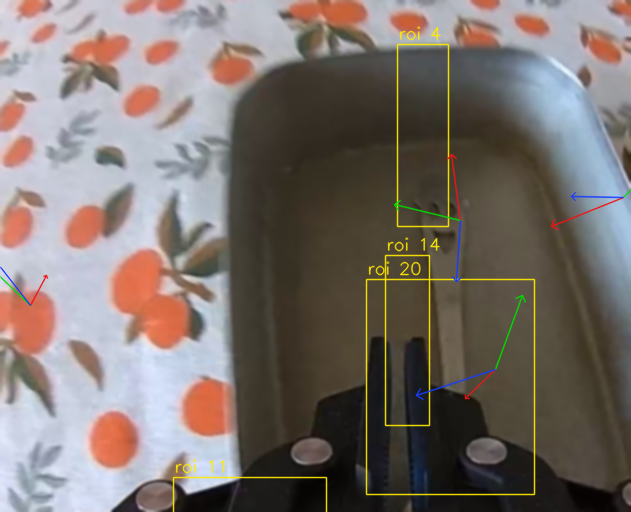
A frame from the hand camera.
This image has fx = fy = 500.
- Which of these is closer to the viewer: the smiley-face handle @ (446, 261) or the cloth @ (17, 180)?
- The smiley-face handle
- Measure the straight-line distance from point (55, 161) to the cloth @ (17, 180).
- Approx. 0.025 metres
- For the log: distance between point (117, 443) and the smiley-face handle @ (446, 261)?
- Approx. 0.139 metres
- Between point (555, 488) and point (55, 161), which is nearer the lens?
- Point (555, 488)
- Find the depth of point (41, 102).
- Approx. 0.250 metres
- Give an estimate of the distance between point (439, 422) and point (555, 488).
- Approx. 0.027 metres
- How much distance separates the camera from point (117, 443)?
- Approx. 0.164 metres
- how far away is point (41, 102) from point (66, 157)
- Approx. 0.057 metres
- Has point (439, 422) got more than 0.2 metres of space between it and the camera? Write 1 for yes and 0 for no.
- 0
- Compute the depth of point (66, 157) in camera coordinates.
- Approx. 0.227 metres
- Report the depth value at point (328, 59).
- Approx. 0.164 metres
